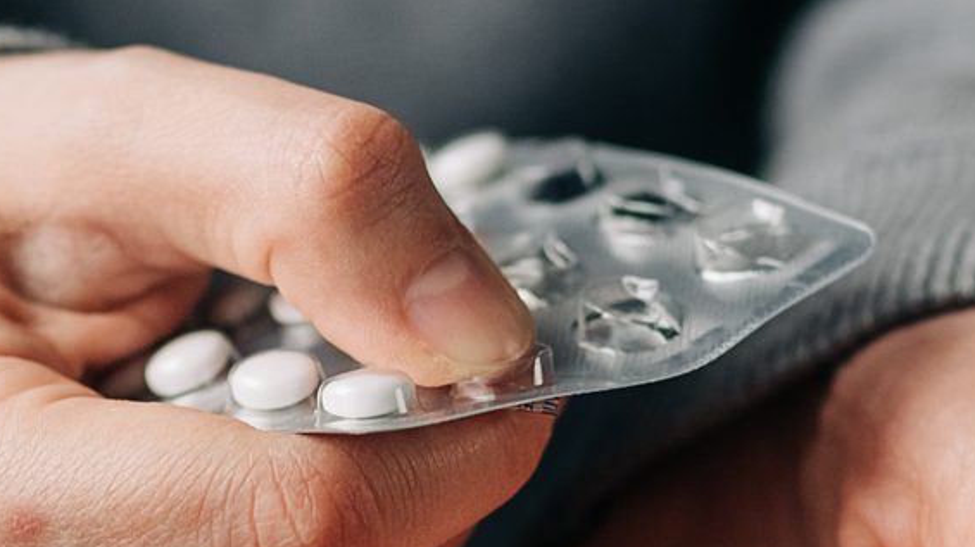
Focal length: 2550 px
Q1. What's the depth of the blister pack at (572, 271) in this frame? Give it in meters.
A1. 0.283 m

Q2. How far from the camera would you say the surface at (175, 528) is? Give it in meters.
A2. 0.246 m

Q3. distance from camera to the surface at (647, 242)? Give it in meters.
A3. 0.286 m

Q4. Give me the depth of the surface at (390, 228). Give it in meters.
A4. 0.249 m

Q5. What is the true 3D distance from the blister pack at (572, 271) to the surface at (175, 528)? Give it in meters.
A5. 0.062 m

